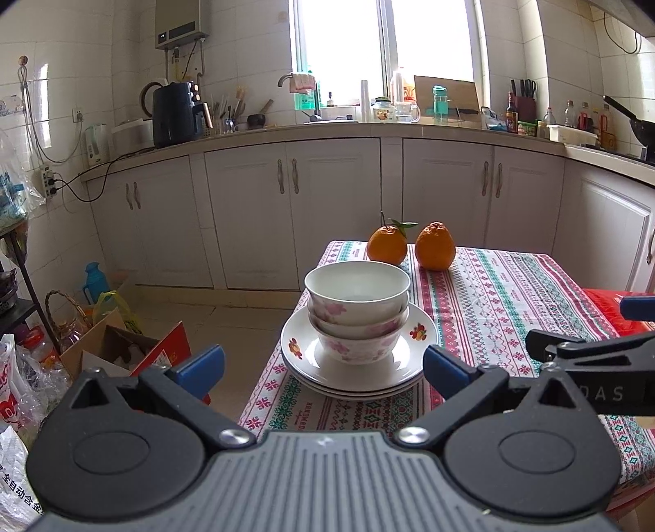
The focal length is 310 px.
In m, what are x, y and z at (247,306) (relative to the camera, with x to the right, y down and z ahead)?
(-0.387, 0.156, 1.504)

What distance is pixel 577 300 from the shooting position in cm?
42.9

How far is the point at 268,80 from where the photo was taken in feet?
4.646

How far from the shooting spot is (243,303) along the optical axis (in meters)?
1.499

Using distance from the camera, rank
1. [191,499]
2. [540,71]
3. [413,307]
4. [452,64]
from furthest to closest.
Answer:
[452,64] > [540,71] > [413,307] > [191,499]

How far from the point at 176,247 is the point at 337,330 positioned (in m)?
1.371

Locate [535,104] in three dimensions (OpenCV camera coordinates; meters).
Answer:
(1.129, -0.910, 1.144)

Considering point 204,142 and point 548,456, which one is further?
point 204,142

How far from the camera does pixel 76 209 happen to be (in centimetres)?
123.8

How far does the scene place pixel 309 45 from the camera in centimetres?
138.5

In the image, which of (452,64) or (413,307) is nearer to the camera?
(413,307)

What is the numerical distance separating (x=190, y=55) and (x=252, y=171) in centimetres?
103.4

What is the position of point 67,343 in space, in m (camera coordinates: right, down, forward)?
(-0.949, 0.251, 0.808)

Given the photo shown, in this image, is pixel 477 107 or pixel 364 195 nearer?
pixel 364 195

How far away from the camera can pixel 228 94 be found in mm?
1452

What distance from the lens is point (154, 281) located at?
154.0cm

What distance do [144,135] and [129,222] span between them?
468mm

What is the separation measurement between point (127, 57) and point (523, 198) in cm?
240.1

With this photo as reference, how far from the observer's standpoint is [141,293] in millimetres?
1574

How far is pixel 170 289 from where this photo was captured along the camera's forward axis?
5.038 ft

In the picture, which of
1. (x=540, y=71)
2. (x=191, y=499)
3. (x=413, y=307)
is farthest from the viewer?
(x=540, y=71)

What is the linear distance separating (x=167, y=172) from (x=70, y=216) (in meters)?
0.664

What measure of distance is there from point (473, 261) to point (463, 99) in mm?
1190
